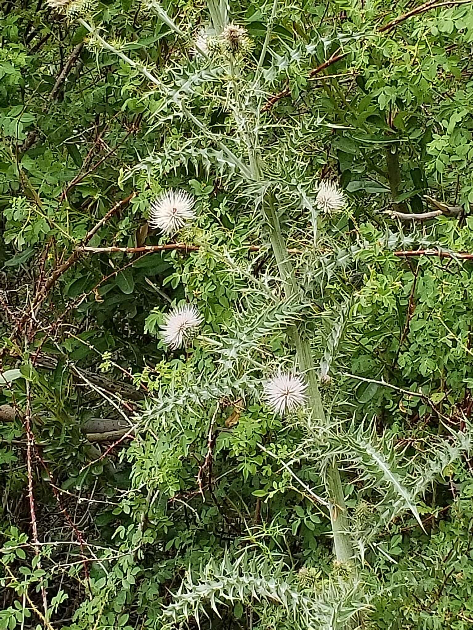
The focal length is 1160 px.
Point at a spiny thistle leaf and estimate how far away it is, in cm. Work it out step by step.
Position in the image: (379, 464)
Opposite edges: (351, 423), (424, 530)
Span in pixels = sqrt((424 - 351)^2 + (530 - 423)^2) = 130 px
True span: about 11.9 cm
Distance from the camera = focal length * true span / span in pixels = 1160 * 11.9 / 130 = 106.2 cm
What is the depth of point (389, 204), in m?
1.53
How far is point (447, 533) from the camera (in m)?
1.29
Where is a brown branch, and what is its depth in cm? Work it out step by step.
Position in the image: (31, 487)
Opposite edges: (27, 379), (46, 615)
Span in pixels = sqrt((46 - 27)^2 + (615 - 379)^2) = 237 px
True span: about 30.0 cm
Distance from the camera = focal length * true span / span in pixels = 1160 * 30.0 / 237 = 146.8 cm
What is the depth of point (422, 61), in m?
1.32
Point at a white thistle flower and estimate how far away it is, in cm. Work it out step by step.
Position in the image: (171, 211)
Opposite edges: (149, 226), (192, 197)
Span in pixels = sqrt((192 - 149)^2 + (226 - 197)^2) = 52 px
True span: about 4.9 cm
Distance from the camera = focal length * true span / span in pixels = 1160 * 4.9 / 52 = 109.3 cm
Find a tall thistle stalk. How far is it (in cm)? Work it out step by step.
Position in the image: (293, 332)
Opposite edges: (210, 11), (350, 559)
Span in pixels = sqrt((350 - 210)^2 + (559 - 11)^2) = 566 px
True span: about 51.8 cm
Distance from the camera = focal length * true span / span in pixels = 1160 * 51.8 / 566 = 106.2 cm
